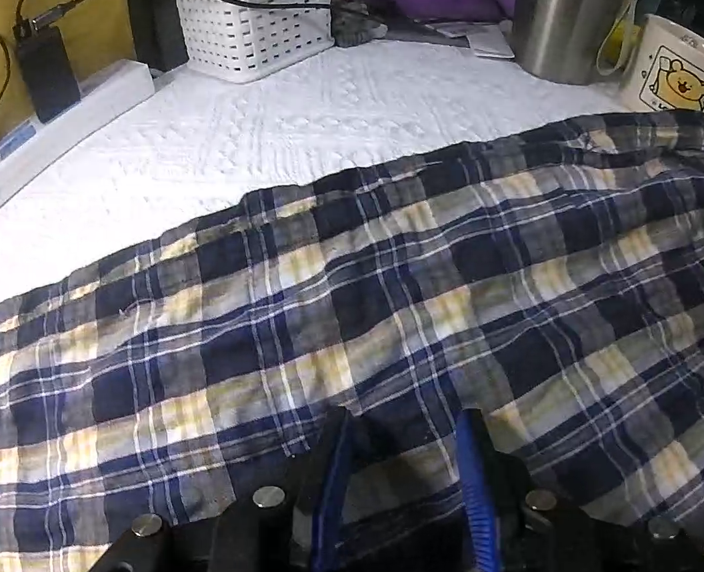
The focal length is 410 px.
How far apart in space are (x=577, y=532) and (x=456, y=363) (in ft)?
0.221

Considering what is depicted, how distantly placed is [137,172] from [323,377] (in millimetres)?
175

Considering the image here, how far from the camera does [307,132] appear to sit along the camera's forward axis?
0.221 metres

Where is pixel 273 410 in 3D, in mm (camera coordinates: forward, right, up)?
(119, -24, -37)

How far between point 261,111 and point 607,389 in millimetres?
238

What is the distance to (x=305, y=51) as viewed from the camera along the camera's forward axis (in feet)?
0.931

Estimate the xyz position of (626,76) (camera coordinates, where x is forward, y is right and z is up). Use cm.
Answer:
(25.3, 22.0, 18.4)

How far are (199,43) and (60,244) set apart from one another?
0.189m

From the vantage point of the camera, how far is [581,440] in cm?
10.3

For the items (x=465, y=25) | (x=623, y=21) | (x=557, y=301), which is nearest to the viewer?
(x=557, y=301)

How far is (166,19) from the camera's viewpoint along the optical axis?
263mm

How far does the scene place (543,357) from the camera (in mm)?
117

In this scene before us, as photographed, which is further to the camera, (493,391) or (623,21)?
(623,21)

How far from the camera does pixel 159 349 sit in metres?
0.128

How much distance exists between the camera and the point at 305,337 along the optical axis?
0.129m

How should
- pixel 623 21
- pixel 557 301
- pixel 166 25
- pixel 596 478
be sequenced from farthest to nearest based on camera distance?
pixel 166 25
pixel 623 21
pixel 557 301
pixel 596 478

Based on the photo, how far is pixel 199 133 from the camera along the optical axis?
0.231 m

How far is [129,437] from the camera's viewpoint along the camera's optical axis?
0.375 ft

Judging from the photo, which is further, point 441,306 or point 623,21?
point 623,21

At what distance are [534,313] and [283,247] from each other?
3.54 inches

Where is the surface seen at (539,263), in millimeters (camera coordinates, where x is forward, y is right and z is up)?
(137, 67, 9)

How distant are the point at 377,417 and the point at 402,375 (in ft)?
0.048

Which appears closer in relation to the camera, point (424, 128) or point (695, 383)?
point (695, 383)
